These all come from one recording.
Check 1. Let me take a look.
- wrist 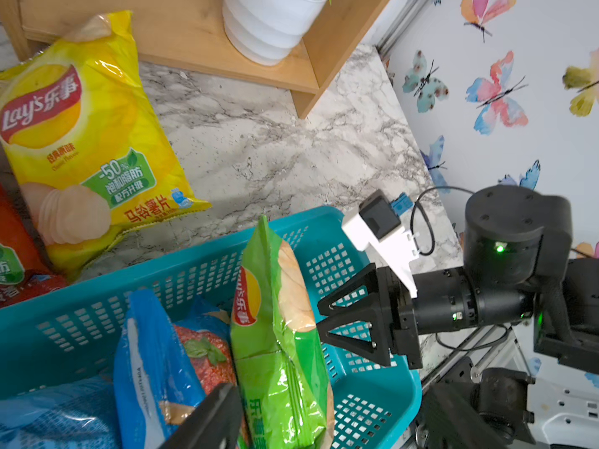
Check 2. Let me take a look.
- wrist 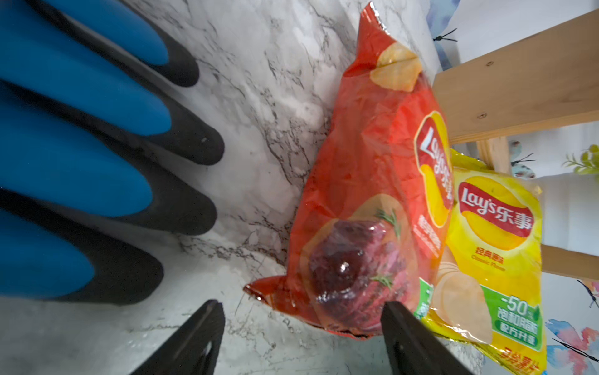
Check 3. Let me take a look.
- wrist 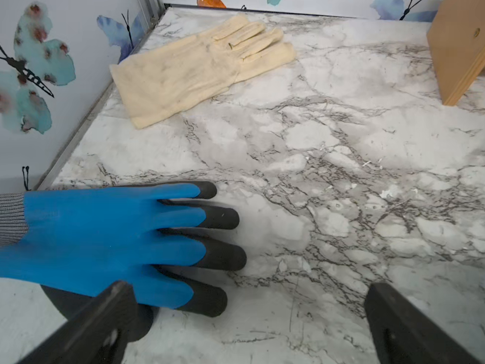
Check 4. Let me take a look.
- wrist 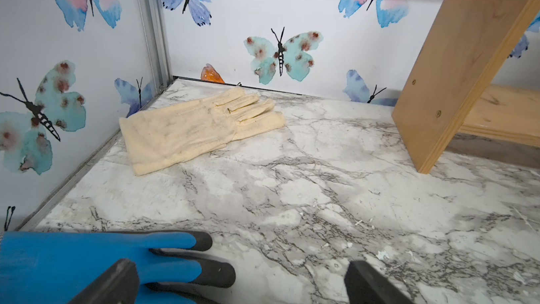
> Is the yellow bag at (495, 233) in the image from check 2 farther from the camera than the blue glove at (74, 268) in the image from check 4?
Yes
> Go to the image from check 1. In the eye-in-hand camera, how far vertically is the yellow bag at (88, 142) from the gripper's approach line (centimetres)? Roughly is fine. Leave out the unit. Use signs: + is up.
5
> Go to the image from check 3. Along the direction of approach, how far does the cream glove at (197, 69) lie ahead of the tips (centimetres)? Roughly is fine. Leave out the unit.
29
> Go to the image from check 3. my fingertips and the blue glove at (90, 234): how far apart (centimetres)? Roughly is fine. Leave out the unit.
17
